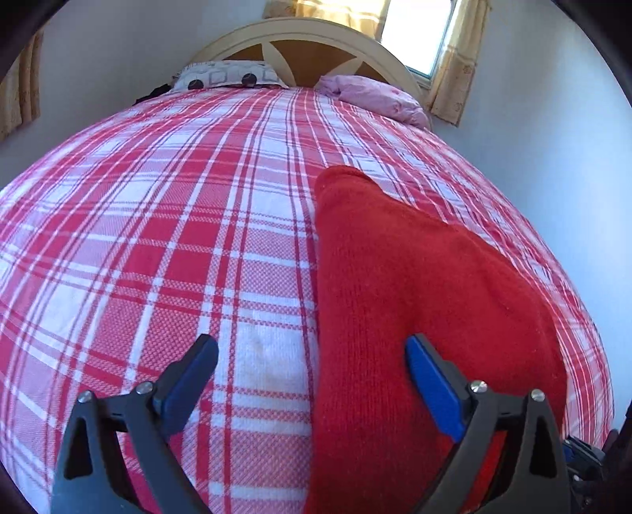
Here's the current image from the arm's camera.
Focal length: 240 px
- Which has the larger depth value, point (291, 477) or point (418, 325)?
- The more distant is point (418, 325).
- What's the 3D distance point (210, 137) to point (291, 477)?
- Roughly 435 millimeters.
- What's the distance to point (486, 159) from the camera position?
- Looks like 1476 millimeters.
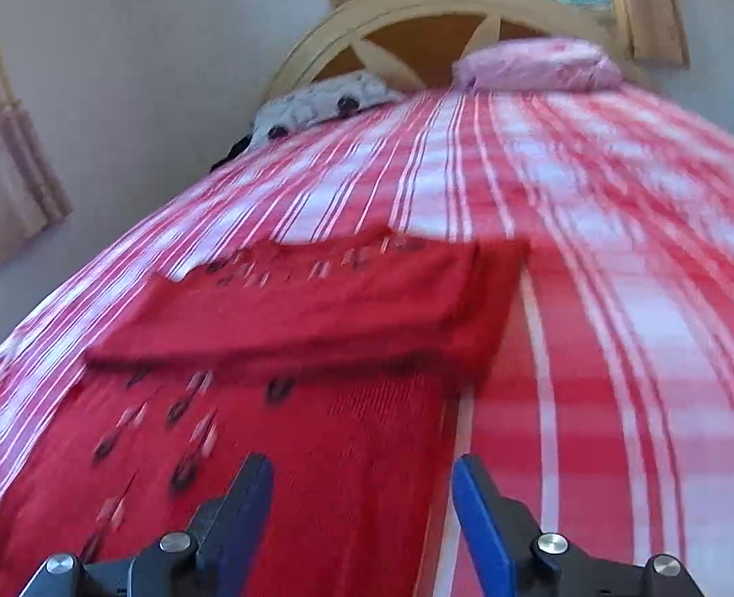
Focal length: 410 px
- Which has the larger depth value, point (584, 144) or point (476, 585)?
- The more distant is point (584, 144).
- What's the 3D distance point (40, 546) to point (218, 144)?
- Roughly 2220 millimeters.
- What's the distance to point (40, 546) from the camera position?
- Looks like 173 millimeters.
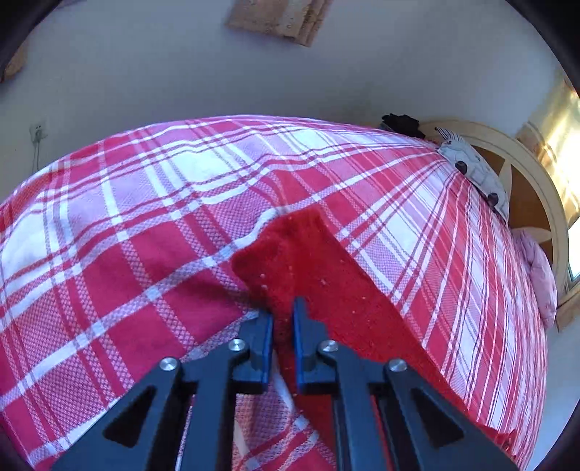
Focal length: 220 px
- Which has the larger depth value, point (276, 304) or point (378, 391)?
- The more distant is point (276, 304).
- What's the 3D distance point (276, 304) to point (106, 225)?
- Roughly 118 millimeters.
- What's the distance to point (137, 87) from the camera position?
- Looks like 545 millimeters.
